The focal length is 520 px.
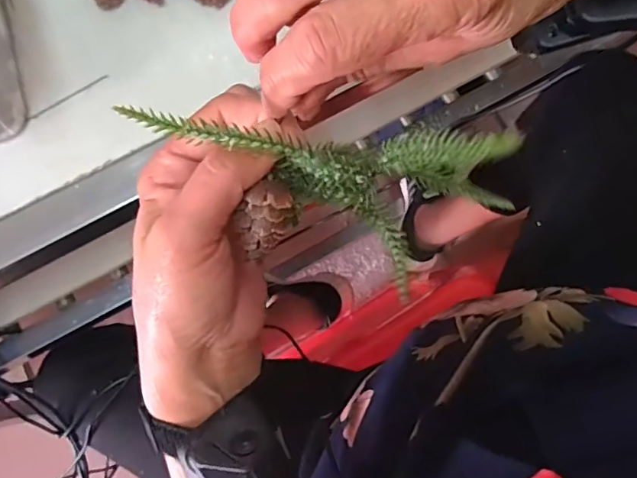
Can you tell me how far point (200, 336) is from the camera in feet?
0.684

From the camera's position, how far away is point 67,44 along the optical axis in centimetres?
34.7

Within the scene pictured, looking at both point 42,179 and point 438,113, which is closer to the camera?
point 42,179

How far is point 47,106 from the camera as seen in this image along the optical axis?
33.5 cm

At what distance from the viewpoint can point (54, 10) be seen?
35.0 centimetres

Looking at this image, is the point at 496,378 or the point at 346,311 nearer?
the point at 496,378

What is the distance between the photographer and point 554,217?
57.0 cm

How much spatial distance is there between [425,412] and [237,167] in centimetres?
18.6

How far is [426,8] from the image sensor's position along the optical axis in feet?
0.471

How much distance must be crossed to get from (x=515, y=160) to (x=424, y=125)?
0.110m

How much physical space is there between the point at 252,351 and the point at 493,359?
0.147 meters

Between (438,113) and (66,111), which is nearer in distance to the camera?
(66,111)

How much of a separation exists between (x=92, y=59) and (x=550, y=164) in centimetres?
46.0

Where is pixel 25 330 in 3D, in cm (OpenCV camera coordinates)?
(-30.5, 9.5, 53.2)

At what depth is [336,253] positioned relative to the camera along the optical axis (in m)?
1.106

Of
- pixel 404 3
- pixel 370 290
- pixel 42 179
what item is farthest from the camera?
pixel 370 290

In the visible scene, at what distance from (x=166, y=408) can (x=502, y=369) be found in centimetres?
18.4

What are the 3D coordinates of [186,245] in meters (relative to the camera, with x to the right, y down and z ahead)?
(-0.048, 0.002, 0.188)

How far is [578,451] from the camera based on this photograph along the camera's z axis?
9.02 inches

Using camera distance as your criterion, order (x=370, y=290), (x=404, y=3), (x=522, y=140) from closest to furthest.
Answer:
(x=404, y=3) < (x=522, y=140) < (x=370, y=290)

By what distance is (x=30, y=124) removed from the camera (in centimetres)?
33.1

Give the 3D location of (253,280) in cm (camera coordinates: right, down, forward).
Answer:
(-3.0, 1.9, 23.9)

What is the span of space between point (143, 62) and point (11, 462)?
1.089 metres
